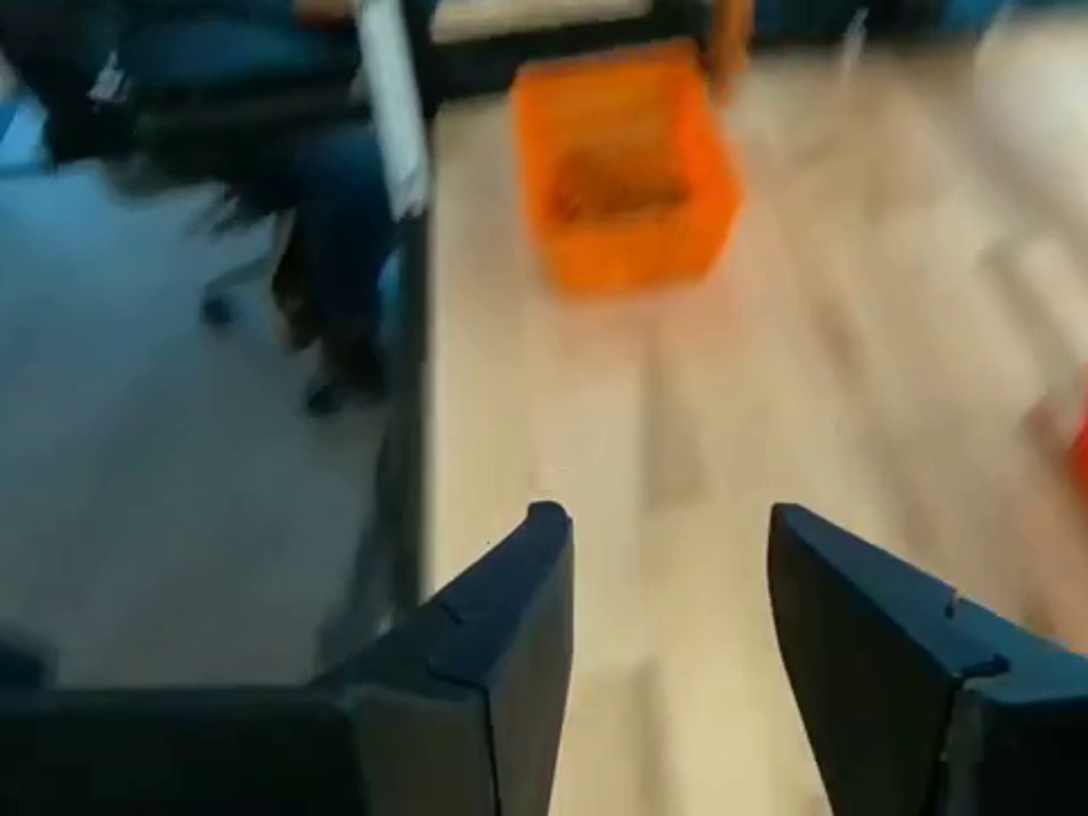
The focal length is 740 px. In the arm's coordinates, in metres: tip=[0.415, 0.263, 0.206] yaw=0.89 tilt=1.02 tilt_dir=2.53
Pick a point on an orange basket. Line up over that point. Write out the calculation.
Orange basket: pixel (622, 168)
Where the gripper would land: (701, 797)
Error right in the picture ≈ -0.025 m
Error up in the picture ≈ 0.363 m
Picture right, in the arm's axes = (cos(yaw), sin(yaw)) = (cos(0.89), sin(0.89)) = (0.629, 0.777)
Picture up, in the arm's axes = (-sin(yaw), cos(yaw)) = (-0.777, 0.629)
Move = error right × picture right + error up × picture up = -0.025 × (0.629, 0.777) + 0.363 × (-0.777, 0.629) = (-0.298, 0.209) m
New position = tip + move = (0.415, 0.263) + (-0.298, 0.209) = (0.117, 0.472) m
Length of the move = √((-0.298)² + 0.209²) = 0.364 m
Lined up before moving (within 0.02 m)? 0.364 ≥ 0.02, so no
